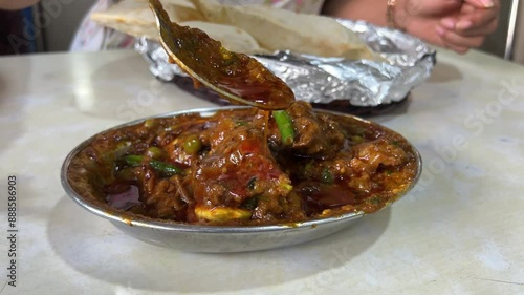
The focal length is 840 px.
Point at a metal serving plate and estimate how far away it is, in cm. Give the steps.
Location: (212, 232)
Opposite edges: (64, 188), (404, 194)
Apparent size = √((404 − 64)² + (194 − 188)²) = 340 px
Real size ≈ 18.9 cm
Distance from the camera = focal length × real size / apparent size = 840 × 18.9 / 340 = 46.7 cm
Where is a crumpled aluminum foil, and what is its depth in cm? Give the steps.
Location: (336, 70)
Opposite edges: (150, 66), (431, 68)
Apparent size = √((431 − 150)² + (68 − 66)²) = 281 px
Real size ≈ 22.5 cm
Distance from the camera = focal length × real size / apparent size = 840 × 22.5 / 281 = 67.3 cm
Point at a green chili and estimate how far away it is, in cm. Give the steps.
Location: (154, 165)
Opposite edges: (124, 156), (182, 172)
Apparent size = √((182 − 124)² + (172 − 156)²) = 60 px
Real size ≈ 3.9 cm
Distance from the camera = focal length × real size / apparent size = 840 × 3.9 / 60 = 54.6 cm
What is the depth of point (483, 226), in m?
0.526
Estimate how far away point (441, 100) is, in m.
0.735
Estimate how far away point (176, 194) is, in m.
0.509
